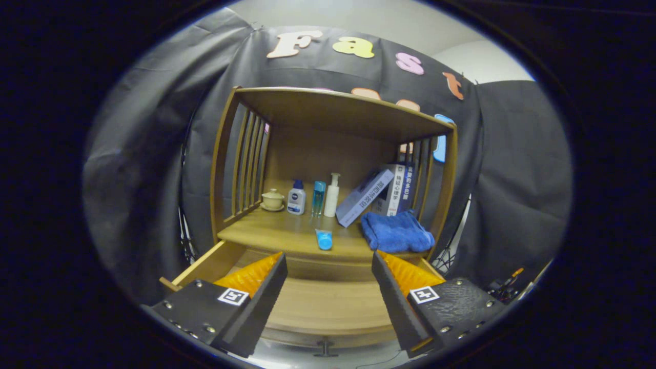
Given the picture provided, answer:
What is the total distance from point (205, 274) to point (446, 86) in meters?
1.55

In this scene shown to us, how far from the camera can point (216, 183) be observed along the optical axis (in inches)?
12.18

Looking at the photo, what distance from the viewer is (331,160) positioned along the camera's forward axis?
2.218ft

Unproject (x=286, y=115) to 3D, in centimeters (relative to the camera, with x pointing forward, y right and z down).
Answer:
(45.1, -13.8, -26.4)

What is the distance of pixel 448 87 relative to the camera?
2.320 feet

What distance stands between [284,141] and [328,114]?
0.31 m

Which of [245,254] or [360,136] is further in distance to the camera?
[360,136]

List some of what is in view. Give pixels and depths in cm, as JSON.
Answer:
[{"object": "white pump bottle", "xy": [332, 195], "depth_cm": 64.1}, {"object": "countertop", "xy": [277, 233], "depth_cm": 42.9}, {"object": "wooden drawer", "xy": [204, 266], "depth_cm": 24.5}, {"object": "saucer", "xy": [273, 208], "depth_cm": 59.4}, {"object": "blue-capped bottle", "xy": [296, 198], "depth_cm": 60.4}, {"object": "folded blue towel", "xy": [396, 231], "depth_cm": 39.1}]

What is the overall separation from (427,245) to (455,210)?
712mm

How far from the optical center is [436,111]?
0.71m

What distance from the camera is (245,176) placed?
1.544ft

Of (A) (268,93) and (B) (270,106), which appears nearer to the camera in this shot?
(A) (268,93)

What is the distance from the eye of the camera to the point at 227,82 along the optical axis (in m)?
0.51

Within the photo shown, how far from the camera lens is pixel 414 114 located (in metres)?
0.31

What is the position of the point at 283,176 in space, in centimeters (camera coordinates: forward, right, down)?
(67.6, -20.1, -7.0)

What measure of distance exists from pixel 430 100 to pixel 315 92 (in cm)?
81.5

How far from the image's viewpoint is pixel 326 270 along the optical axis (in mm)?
452

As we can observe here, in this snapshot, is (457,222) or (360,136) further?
(457,222)
